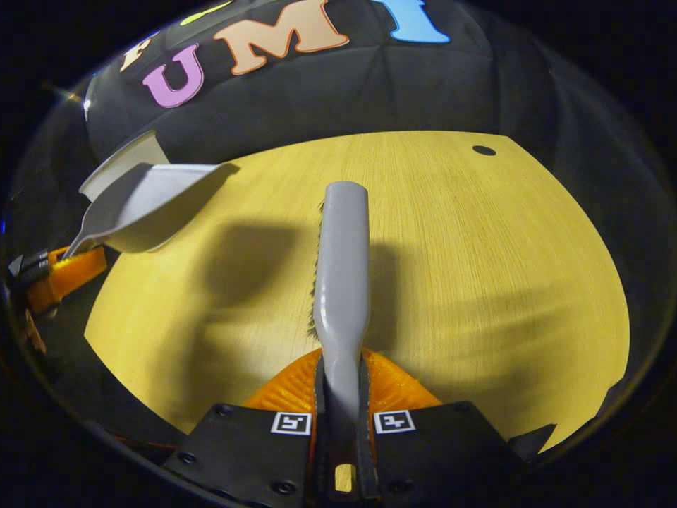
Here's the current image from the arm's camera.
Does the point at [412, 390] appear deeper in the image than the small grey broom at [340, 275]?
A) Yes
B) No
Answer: B
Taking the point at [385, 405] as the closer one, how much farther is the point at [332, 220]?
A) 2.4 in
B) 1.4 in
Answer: A
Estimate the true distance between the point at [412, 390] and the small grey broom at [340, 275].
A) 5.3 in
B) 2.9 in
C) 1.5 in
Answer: B
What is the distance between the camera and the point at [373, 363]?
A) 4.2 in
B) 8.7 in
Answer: A
